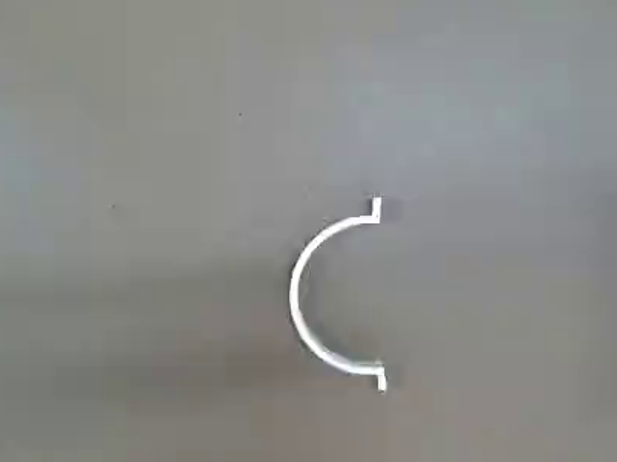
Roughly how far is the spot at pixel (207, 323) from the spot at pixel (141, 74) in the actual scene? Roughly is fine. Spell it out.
two hundred fifty-four millimetres
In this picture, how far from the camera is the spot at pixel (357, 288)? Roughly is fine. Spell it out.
six hundred four millimetres
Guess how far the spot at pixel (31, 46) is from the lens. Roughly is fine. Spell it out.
six hundred five millimetres
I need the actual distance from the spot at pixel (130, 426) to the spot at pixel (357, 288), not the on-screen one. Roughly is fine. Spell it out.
two hundred eighty-three millimetres
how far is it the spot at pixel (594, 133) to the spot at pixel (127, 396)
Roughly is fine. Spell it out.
five hundred fifty millimetres
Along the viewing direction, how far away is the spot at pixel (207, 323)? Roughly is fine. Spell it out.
six hundred sixteen millimetres
